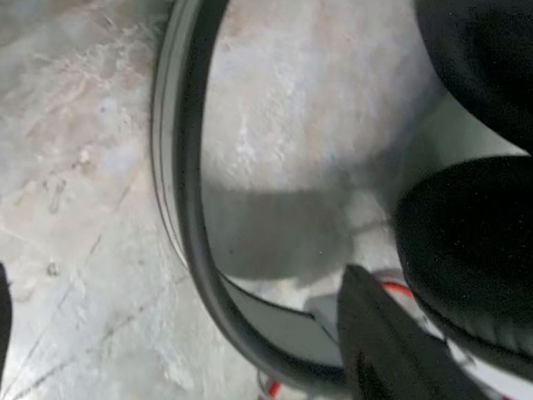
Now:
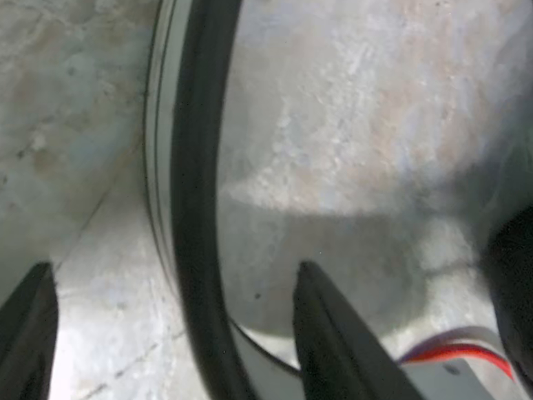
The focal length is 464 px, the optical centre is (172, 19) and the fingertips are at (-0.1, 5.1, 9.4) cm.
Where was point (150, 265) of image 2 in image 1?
[158, 234]
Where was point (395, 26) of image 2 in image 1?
[318, 58]
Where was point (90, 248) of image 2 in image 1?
[119, 225]
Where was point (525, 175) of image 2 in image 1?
[423, 154]
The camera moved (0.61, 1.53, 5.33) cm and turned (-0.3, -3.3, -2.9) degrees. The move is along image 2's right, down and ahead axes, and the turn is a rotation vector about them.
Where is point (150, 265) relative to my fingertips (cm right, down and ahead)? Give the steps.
Same point in image 1: (158, 234)
Lens distortion: small, but non-square pixels can throw off triangulation
Depth by eye ~ 10.6 cm
Right of the camera ~ -0.5 cm
Down from the camera ~ 5.2 cm
Offset = (right, down, depth) - fingertips = (-0.5, 5.2, 10.6) - (-0.1, 5.1, 9.4) = (-0.4, 0.1, 1.2) cm
Would closing now pinch that exact spot? maybe
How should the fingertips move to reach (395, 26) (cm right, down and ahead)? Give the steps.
Same point in image 1: (318, 58)
Lens distortion: small
Without the rotation = (318, 58) rotated by (0.3, 3.3, 2.9) degrees = (346, 64)
Parallax in x = 346 - 395 = -49 px
Pixels from centre = 346 - 172 = 174 px
Depth = (focal length * move right - pixels from centre * move ahead) / parallax = (464 * 0.61 - 174 * 5.33) / (-49) = (283.04 - 927.42) / (-49) = -644.38 / (-49) = 13.2 cm
Right of the camera = (x - centre x) * depth / focal length = (395 - 172) * 13.2 / 464 = 6.3 cm
Down from the camera = (y - centre y) * depth / focal length = (26 - 19) * 13.2 / 464 = 0.2 cm
Offset = (right, down, depth) - fingertips = (6.3, 0.2, 13.2) - (-0.1, 5.1, 9.4) = (6.4, -4.9, 3.8) cm
Would closing now pinch that exact spot? no
